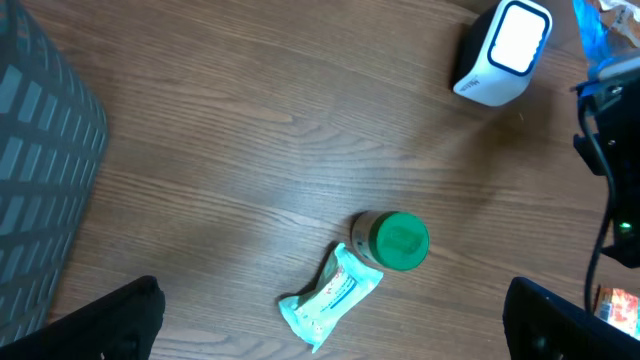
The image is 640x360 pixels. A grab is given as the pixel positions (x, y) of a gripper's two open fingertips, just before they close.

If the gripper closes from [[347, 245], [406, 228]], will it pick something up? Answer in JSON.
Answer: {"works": false, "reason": "finger_hits_object"}

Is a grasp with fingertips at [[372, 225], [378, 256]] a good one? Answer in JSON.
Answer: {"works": false, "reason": "too_narrow"}

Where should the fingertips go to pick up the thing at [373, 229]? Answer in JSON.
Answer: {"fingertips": [[383, 274], [397, 203]]}

